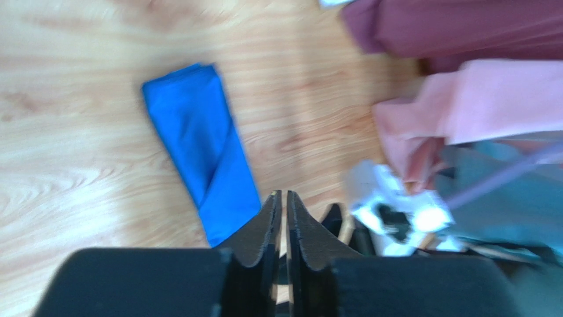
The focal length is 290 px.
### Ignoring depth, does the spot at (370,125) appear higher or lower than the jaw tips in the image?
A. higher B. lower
A

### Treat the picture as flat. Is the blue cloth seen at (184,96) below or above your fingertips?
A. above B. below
A

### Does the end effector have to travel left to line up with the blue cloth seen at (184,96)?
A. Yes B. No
A

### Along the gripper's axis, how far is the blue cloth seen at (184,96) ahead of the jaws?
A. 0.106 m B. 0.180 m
B

